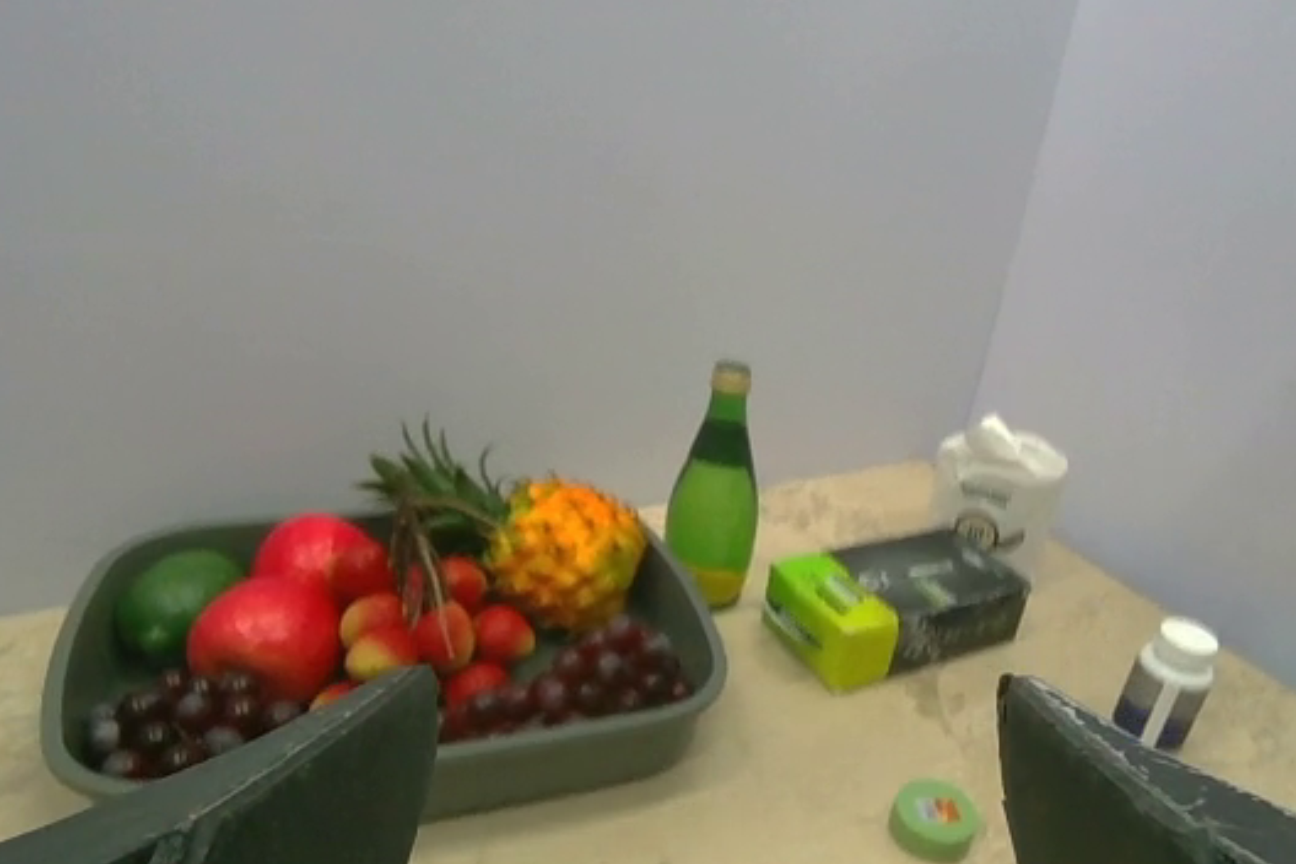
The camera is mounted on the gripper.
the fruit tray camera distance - 52 cm
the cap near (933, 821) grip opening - 5 cm
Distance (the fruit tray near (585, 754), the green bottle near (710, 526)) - 22 cm
